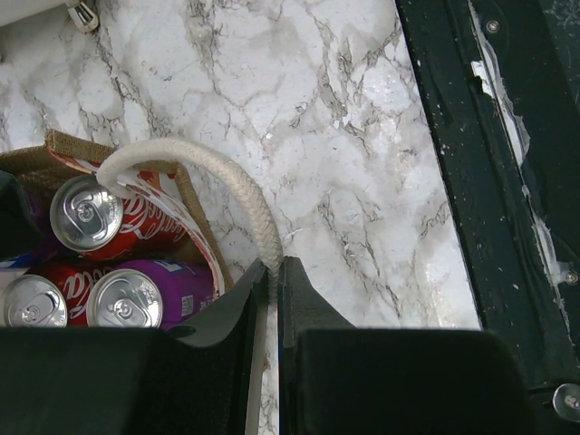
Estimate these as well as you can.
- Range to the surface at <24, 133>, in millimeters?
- Depth: 396 mm.
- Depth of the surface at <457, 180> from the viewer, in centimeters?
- Its depth is about 32.5 cm.
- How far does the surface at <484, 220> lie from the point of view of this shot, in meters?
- I'd estimate 0.317 m.
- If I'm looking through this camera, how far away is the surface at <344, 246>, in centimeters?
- The depth is 33.2 cm.
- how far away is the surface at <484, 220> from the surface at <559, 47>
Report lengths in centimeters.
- They're about 17.7 cm apart.
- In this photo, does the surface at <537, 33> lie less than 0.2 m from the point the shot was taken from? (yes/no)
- no
